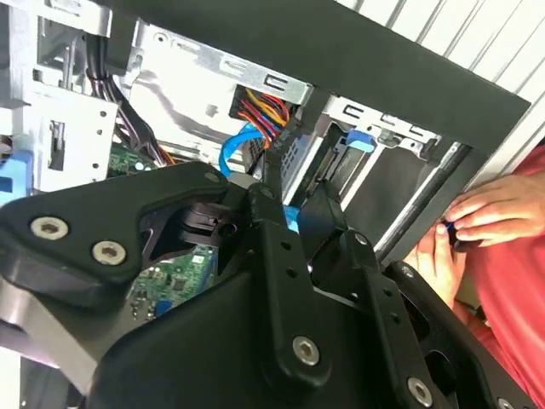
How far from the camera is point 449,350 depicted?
98 millimetres

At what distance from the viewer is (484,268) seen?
2.322 feet

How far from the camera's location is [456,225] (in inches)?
18.61

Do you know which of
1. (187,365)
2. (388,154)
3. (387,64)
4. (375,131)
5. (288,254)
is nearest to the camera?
(187,365)

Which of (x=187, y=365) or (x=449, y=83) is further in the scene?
(x=449, y=83)

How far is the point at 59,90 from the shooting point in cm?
15.4

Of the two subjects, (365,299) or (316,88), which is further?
(316,88)

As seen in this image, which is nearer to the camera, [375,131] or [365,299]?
[365,299]

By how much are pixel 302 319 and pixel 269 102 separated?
14.6 centimetres

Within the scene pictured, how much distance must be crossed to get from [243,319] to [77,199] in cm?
4.7

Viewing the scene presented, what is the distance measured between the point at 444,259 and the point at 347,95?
410 millimetres

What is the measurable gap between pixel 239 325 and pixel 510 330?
0.768m

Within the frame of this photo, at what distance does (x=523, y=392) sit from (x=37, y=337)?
0.117 meters

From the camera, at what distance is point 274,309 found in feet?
0.231

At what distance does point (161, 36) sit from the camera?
14.2 centimetres

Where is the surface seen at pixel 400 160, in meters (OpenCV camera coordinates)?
(0.104, -0.033, 0.270)

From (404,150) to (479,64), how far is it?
0.633 feet

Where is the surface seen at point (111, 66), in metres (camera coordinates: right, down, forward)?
(-0.070, -0.059, 0.145)

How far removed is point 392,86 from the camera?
0.568 ft

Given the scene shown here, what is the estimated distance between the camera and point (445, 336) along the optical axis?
0.332 ft

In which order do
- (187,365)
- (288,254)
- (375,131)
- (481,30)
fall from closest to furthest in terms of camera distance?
(187,365), (288,254), (375,131), (481,30)

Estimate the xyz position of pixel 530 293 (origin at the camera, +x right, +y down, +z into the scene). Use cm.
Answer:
(47.1, 16.7, 60.7)

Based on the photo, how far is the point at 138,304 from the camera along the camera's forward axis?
46.4 cm
